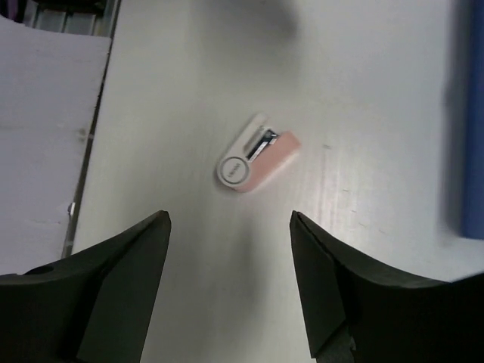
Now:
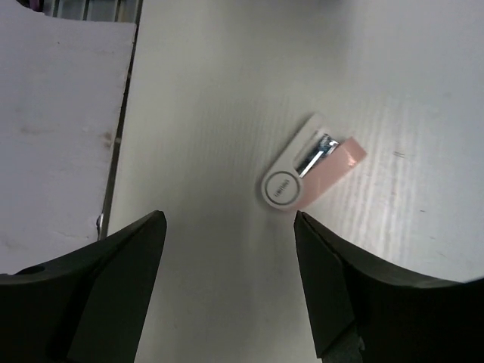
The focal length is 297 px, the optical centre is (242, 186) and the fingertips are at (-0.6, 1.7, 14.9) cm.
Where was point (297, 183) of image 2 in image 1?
[246, 166]
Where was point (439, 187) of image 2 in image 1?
[358, 172]
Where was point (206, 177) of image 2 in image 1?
[171, 165]
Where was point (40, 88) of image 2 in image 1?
[18, 89]
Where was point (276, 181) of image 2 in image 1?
[229, 165]
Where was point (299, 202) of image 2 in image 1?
[248, 182]
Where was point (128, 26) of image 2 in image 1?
[104, 39]
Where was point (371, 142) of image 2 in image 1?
[305, 136]
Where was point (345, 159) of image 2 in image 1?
[284, 148]
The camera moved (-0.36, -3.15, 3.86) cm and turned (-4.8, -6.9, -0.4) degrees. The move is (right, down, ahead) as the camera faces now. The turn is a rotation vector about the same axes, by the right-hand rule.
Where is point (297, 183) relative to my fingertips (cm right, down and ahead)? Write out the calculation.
Match in image 1: (246, 166)
Lens distortion: small
Without the rotation = (246, 166) rotated by (4.8, 6.9, 0.4) degrees = (282, 141)
Disparity in y = 141 - 183 = -42 px
Pixels from centre = 141 - 186 = -45 px
Depth = (focal length * move down - pixels from centre * move ahead) / disparity = (297 * (-3.15) - (-45) * 3.86) / (-42) = (-935.55 - (-173.7)) / (-42) = -761.85 / (-42) = 18.1 cm
Right of the camera = (x - centre x) * depth / focal length = (297 - 242) * 18.1 / 297 = 3.4 cm
Down from the camera = (y - centre y) * depth / focal length = (183 - 186) * 18.1 / 297 = -0.2 cm
From the fingertips = (right, down, depth) - fingertips = (3.4, -0.2, 18.1) - (-0.6, 1.7, 14.9) = (4.0, -1.9, 3.2) cm
Between the fingers? no
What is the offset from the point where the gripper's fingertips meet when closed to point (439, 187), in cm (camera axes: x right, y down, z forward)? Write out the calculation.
Match in image 1: (358, 172)
Lens distortion: small
Without the rotation = (358, 172) rotated by (4.8, 6.9, 0.4) degrees = (403, 146)
Disparity in y = 146 - 187 = -41 px
Pixels from centre = 146 - 186 = -40 px
Depth = (focal length * move down - pixels from centre * move ahead) / disparity = (297 * (-3.15) - (-40) * 3.86) / (-41) = (-935.55 - (-154.4)) / (-41) = -781.15 / (-41) = 19.1 cm
Right of the camera ~ 12.9 cm
Down from the camera ~ 0.1 cm
From the fingertips = (right, down, depth) - fingertips = (12.9, 0.1, 19.1) - (-0.6, 1.7, 14.9) = (13.5, -1.6, 4.2) cm
Between the fingers? no
